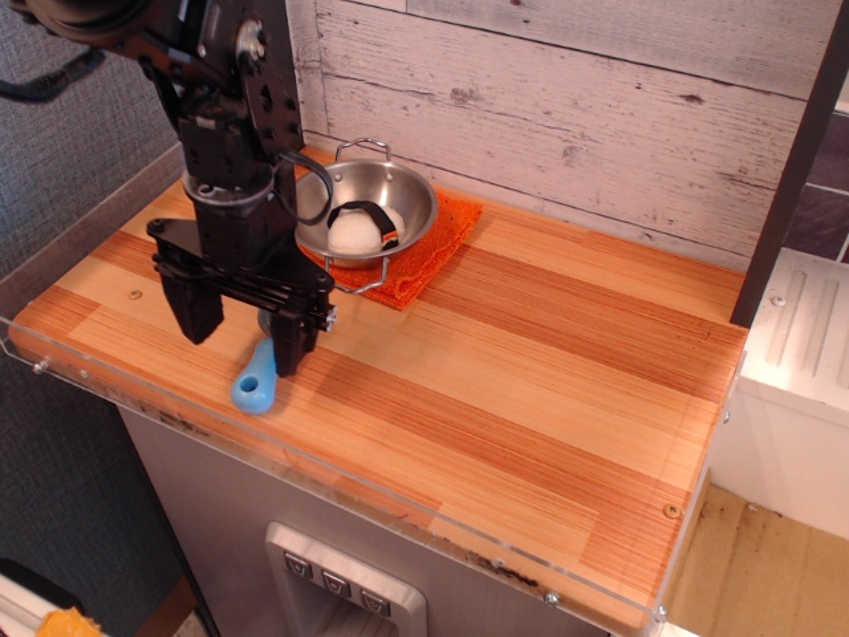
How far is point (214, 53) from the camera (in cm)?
28.4
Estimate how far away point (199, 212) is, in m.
0.366
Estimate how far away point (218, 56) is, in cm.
28.7
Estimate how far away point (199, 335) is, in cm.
43.6
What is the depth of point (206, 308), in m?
0.433
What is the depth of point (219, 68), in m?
0.290
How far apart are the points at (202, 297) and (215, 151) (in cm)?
11.0
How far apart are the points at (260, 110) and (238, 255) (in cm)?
7.8
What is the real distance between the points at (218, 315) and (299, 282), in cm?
8.9
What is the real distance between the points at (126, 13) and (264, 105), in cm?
9.5
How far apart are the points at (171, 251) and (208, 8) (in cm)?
15.7
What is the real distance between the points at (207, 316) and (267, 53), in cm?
17.1
